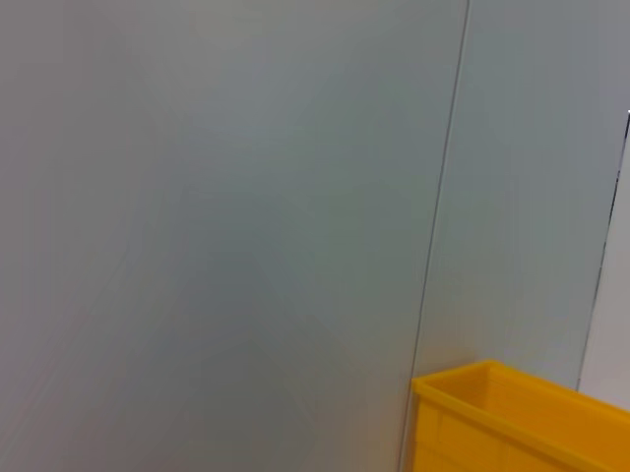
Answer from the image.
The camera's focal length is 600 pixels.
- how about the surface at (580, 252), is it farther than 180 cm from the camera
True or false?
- False.
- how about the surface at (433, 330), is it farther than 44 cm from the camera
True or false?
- True.
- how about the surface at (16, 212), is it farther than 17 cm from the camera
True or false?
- True.
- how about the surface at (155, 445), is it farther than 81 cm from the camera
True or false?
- False.
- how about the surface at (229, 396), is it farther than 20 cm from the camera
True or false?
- True.
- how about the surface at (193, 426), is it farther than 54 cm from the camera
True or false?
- False.
